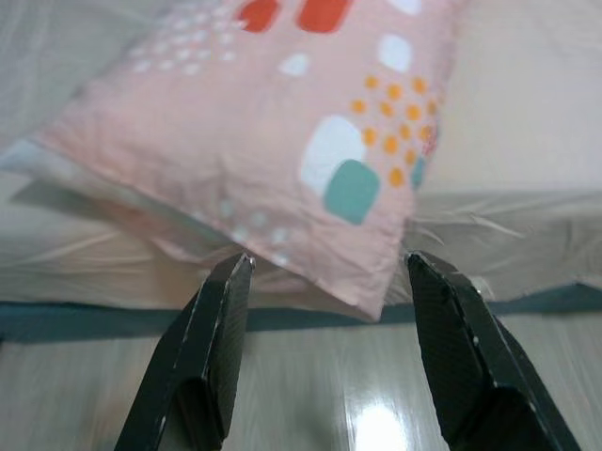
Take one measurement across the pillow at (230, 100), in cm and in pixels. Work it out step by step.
Real span ≈ 31.4 cm
Edge pixels: (117, 65), (426, 162)
Span in pixels = √((426 − 117)² + (162 − 65)²) = 324 px
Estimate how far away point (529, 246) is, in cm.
50.6
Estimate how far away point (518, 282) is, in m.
0.575
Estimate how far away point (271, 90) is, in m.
0.337
